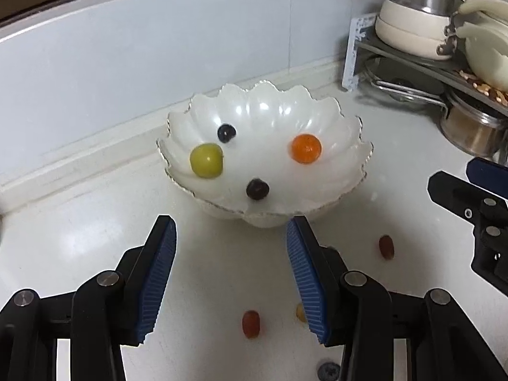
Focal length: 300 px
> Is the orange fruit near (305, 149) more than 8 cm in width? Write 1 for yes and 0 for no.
0
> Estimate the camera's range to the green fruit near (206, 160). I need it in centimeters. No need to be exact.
39 cm
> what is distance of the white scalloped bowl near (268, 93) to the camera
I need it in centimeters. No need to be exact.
50 cm
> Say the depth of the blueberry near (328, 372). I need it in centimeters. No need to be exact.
20 cm
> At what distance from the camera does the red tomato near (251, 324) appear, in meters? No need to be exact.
0.25 m
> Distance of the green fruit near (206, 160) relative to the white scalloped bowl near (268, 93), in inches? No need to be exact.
7 in
